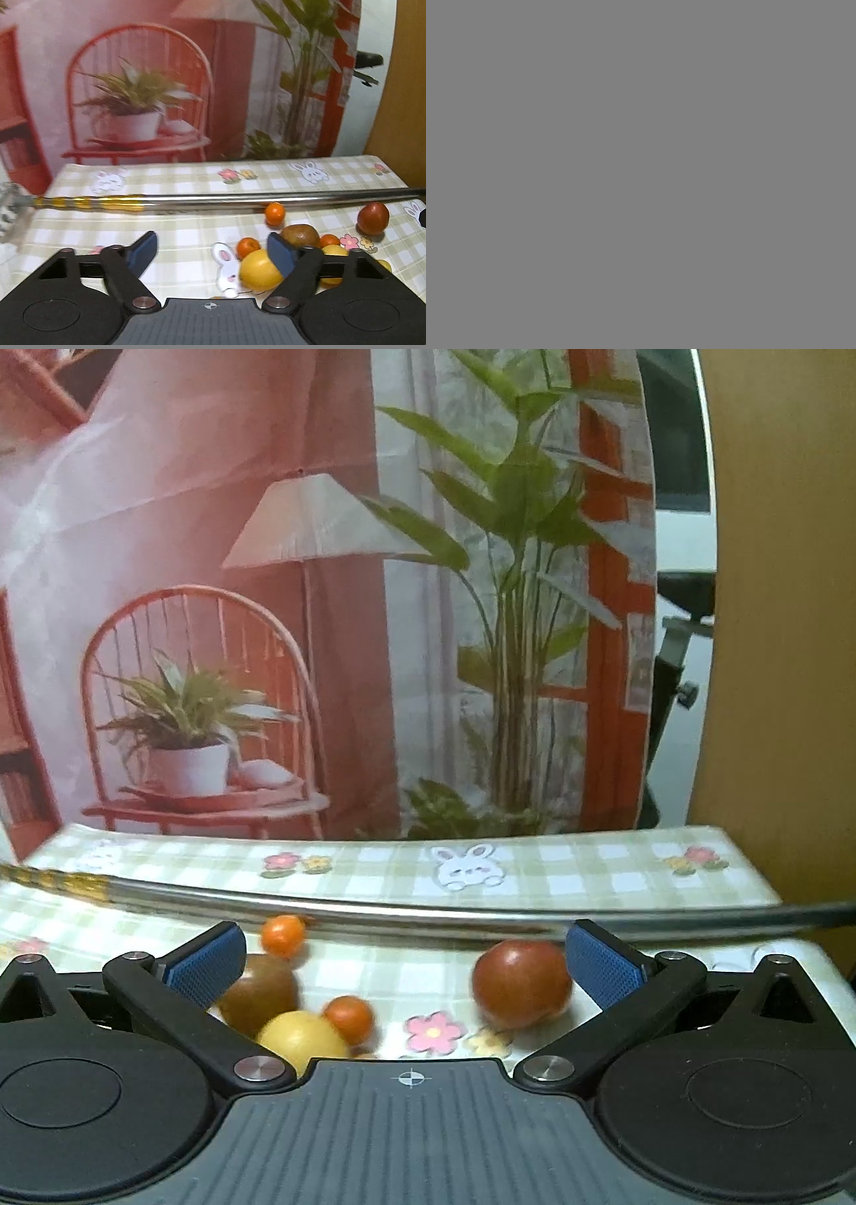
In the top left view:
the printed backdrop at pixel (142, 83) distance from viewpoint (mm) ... 549
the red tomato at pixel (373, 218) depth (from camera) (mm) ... 321
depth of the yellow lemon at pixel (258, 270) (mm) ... 250
